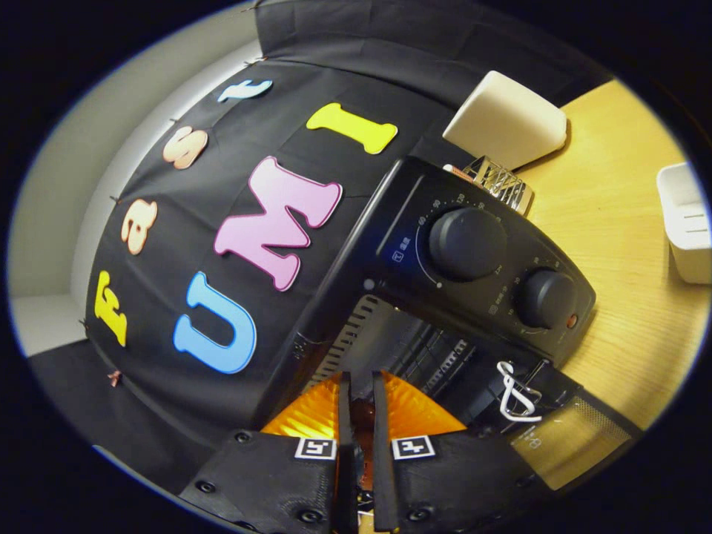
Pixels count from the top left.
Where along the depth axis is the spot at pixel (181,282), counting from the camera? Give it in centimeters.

around 65.2 cm

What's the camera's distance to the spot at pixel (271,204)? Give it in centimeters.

around 65.2 cm

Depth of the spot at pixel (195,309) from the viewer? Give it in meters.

around 0.646 m

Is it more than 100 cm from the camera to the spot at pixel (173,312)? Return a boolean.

false

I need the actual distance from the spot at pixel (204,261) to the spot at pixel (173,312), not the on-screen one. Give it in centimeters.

around 24.8 cm

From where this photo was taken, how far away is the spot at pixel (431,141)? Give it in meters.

around 0.648 m

